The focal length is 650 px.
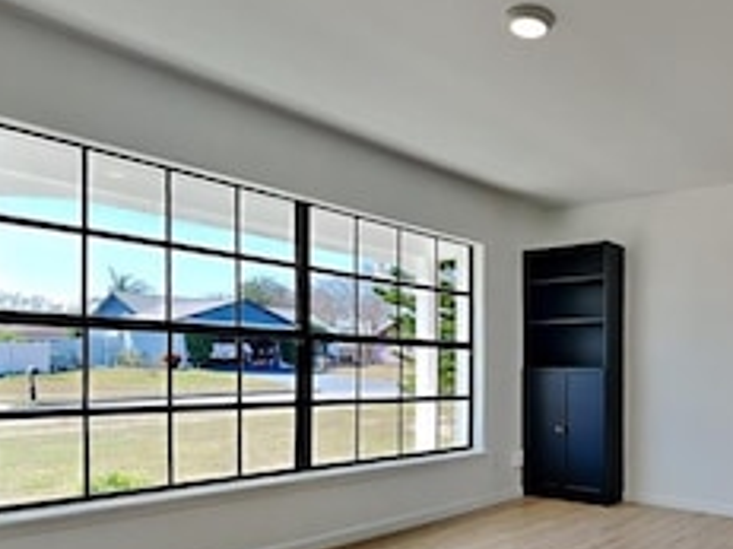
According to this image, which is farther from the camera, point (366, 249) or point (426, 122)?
point (366, 249)

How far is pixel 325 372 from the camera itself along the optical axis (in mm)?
4312

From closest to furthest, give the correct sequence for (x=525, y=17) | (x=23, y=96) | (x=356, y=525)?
(x=525, y=17) < (x=23, y=96) < (x=356, y=525)

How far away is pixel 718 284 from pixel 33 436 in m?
3.97

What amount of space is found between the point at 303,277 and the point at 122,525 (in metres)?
1.54

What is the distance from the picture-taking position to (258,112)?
4074 mm

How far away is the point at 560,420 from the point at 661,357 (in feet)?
3.21

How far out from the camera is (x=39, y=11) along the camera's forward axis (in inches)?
137

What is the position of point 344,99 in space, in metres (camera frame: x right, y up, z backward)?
(-0.02, 0.88, -3.79)

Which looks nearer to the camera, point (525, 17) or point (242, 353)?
point (525, 17)

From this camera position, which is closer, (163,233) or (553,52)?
(553,52)

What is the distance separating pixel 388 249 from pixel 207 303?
49.8 inches

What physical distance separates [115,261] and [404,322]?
1740 millimetres

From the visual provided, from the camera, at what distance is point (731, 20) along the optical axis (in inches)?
94.4

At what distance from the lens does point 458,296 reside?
5.13m

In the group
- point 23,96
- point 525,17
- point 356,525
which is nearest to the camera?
point 525,17

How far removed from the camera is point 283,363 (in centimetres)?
416

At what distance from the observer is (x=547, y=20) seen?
265 cm

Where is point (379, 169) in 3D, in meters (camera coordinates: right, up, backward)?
(0.17, 0.65, -4.55)

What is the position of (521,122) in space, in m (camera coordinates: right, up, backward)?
(0.90, 0.86, -3.73)

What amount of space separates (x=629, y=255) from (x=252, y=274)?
2.72 meters

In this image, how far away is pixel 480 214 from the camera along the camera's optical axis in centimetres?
512

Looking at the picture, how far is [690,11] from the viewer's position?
239cm
